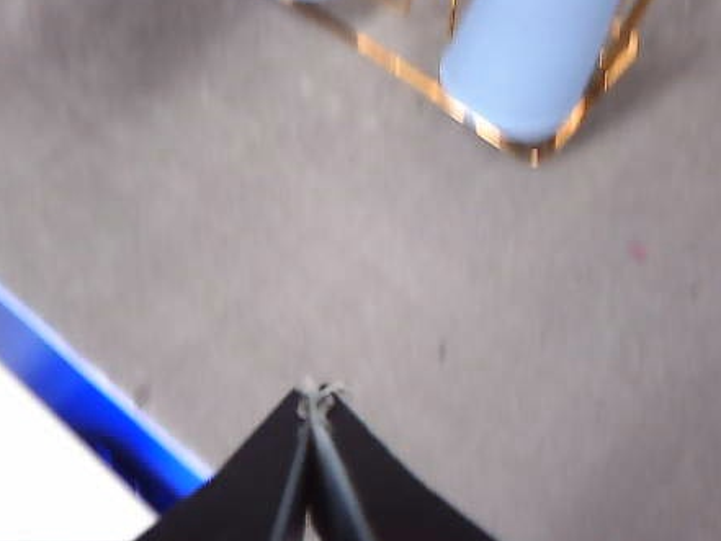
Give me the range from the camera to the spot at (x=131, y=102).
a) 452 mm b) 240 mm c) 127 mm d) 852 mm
a) 452 mm

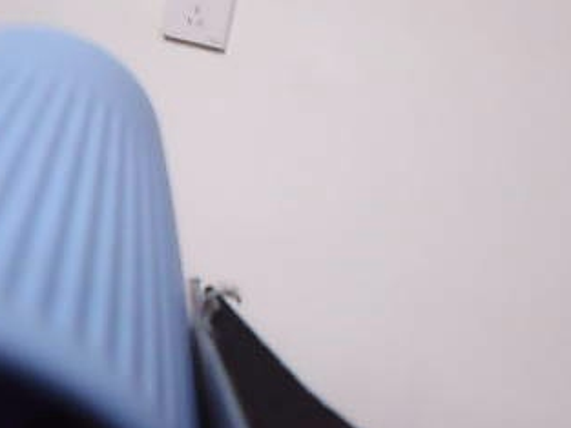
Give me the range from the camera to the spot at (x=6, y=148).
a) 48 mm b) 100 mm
b) 100 mm

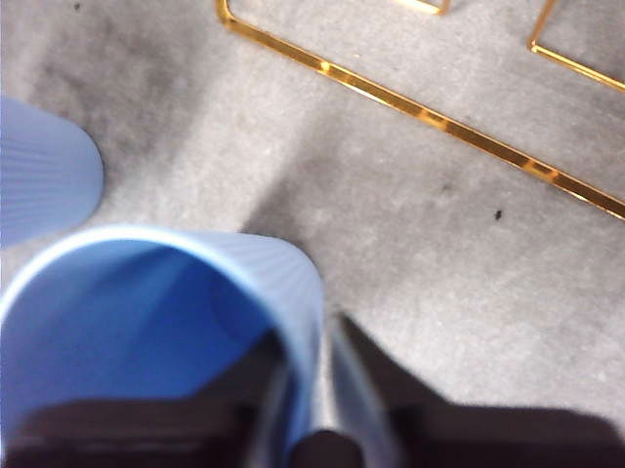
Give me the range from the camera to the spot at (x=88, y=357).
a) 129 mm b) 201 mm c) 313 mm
a) 129 mm

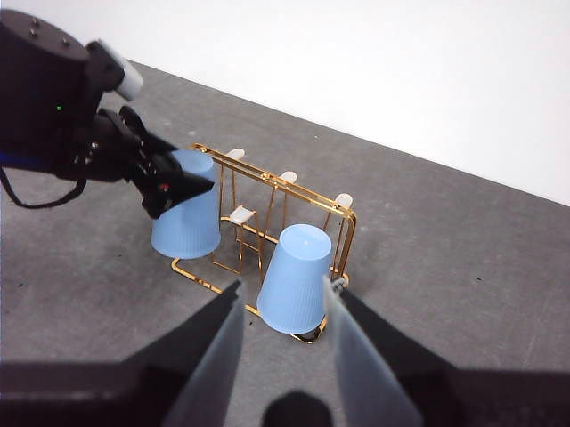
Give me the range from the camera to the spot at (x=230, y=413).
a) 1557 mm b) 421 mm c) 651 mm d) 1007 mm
b) 421 mm

